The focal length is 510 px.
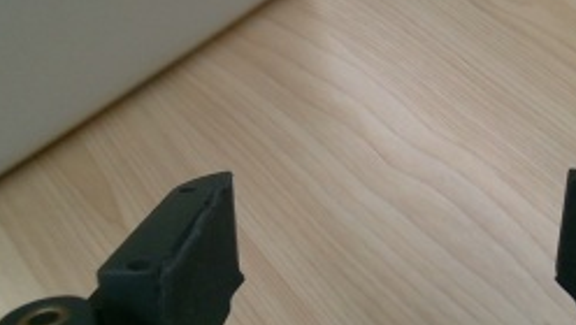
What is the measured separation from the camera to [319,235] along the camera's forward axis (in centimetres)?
21.4

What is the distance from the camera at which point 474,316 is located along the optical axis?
0.192 meters

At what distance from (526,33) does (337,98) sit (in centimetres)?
10.8

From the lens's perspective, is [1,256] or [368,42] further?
[368,42]

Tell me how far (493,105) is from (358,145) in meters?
0.070

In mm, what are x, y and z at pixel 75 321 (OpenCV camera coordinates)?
(-26, 20, 66)

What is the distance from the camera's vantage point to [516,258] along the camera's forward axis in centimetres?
20.1

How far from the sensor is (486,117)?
23.3 centimetres

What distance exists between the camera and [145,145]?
243 millimetres

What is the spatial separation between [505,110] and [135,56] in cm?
17.0

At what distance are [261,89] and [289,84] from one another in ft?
0.045

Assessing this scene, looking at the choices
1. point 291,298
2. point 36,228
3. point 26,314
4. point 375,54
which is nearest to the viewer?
point 26,314

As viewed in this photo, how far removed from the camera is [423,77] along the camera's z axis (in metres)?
0.246

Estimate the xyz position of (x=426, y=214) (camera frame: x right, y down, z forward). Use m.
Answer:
(0.060, 0.023, 0.214)

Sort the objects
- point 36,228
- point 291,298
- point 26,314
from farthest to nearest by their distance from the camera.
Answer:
1. point 36,228
2. point 291,298
3. point 26,314

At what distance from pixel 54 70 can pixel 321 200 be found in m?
0.114

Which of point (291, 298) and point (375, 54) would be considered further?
point (375, 54)

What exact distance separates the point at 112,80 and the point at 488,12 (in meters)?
0.191

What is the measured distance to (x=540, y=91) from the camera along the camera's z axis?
0.236m

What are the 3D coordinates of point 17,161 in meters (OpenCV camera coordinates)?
(-0.110, 0.000, 0.224)

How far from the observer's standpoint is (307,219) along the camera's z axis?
218mm

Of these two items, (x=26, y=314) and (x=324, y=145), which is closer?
(x=26, y=314)

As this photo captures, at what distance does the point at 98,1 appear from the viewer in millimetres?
191
